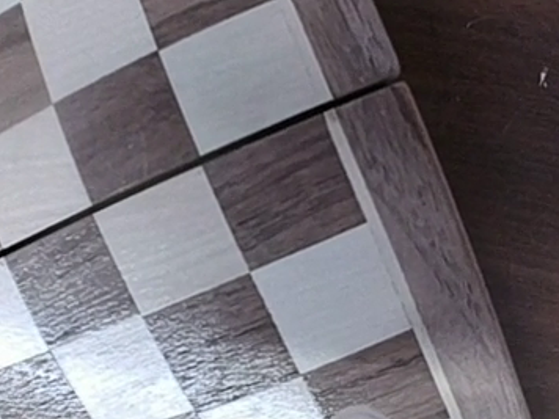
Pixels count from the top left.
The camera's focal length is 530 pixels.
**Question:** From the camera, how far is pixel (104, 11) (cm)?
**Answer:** Seen from the camera, pixel (104, 11) lies at a depth of 12.1 cm.

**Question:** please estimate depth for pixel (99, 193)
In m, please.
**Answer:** Pixel (99, 193) sits 0.128 m from the camera.

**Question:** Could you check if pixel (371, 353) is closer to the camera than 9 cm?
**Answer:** no

